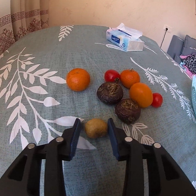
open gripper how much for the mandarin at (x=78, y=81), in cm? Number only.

3.8

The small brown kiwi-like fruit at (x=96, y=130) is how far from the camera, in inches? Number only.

4.1

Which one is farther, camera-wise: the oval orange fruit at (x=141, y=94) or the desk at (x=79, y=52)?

desk

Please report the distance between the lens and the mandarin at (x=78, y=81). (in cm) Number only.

14.4

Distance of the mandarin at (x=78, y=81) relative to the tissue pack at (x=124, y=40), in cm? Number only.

22.9

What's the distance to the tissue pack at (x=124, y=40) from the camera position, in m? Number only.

0.263

